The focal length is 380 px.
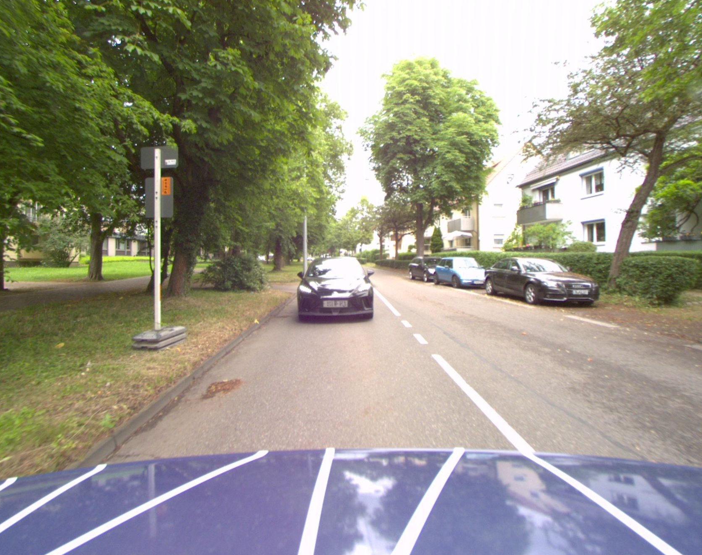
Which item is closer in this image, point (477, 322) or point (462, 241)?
point (477, 322)

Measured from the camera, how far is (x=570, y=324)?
911cm

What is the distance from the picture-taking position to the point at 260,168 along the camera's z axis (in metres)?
10.4

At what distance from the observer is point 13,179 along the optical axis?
417 cm

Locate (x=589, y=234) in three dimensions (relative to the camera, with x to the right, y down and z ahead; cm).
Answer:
(1416, -260, 2357)

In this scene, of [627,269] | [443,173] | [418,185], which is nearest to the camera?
[627,269]

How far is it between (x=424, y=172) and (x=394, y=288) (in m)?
11.8

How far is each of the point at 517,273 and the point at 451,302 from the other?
229 centimetres

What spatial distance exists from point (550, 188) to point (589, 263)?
52.5ft

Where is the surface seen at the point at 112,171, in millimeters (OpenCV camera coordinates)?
(-3761, -1670, 5712)

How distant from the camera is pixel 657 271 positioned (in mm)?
10756

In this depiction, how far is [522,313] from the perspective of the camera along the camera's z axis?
35.1 feet

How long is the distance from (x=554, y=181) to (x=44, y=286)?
97.8 ft

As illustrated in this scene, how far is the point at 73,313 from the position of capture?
8841 mm

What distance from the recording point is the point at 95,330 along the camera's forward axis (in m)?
7.21

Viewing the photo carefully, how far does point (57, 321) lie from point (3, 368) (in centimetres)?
388

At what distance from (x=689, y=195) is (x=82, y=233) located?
22.9 m

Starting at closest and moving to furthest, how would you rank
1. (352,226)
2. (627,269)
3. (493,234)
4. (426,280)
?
(627,269) < (426,280) < (493,234) < (352,226)

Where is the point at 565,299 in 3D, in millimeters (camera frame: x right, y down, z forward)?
(5831, 590, 10850)

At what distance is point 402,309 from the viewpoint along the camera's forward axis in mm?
11657

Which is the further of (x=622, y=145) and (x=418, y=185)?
(x=418, y=185)

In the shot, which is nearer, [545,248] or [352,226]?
[545,248]

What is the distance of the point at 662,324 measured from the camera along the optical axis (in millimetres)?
9330
